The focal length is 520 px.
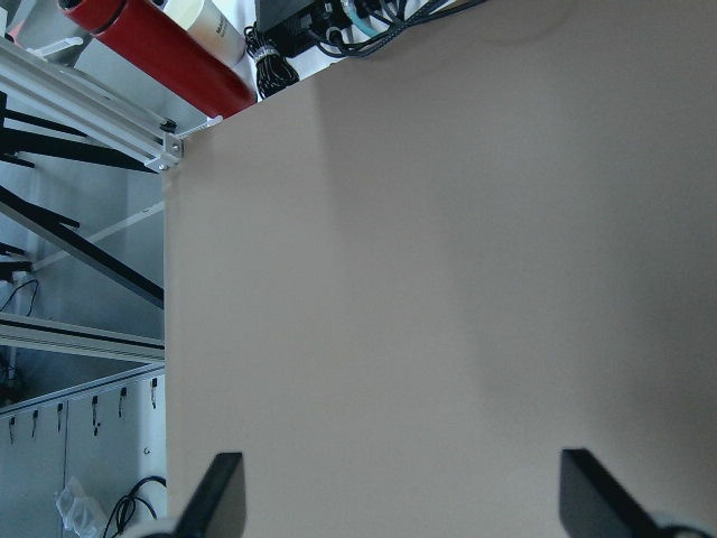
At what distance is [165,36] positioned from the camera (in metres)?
0.544

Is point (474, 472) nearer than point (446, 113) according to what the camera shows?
Yes

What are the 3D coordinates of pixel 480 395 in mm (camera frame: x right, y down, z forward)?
(86, 87, 370)

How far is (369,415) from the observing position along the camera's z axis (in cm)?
40.8

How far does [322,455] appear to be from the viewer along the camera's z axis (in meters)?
0.419

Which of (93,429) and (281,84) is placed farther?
(93,429)

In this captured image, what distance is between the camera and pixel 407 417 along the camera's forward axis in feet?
1.286

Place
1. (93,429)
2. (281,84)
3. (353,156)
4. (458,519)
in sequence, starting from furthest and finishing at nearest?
(93,429) → (281,84) → (353,156) → (458,519)

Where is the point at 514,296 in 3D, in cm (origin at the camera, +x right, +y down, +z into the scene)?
(11.3, 1.8, 37.8)

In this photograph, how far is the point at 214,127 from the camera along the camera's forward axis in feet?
1.913

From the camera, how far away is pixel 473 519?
1.148 ft

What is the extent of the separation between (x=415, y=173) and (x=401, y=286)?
10.0cm

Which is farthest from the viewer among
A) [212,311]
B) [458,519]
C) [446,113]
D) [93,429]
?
[93,429]

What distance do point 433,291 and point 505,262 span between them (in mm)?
60

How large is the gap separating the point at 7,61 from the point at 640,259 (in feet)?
1.677

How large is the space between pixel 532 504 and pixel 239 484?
26.3 cm

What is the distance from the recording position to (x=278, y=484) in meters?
0.432

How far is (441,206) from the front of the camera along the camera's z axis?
0.429m

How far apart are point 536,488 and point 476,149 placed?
256mm

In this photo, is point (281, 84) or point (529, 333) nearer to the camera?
point (529, 333)

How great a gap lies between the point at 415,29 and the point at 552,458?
0.378 m

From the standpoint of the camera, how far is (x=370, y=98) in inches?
19.23

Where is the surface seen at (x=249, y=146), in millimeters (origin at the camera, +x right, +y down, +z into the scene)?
(-116, -133, 553)
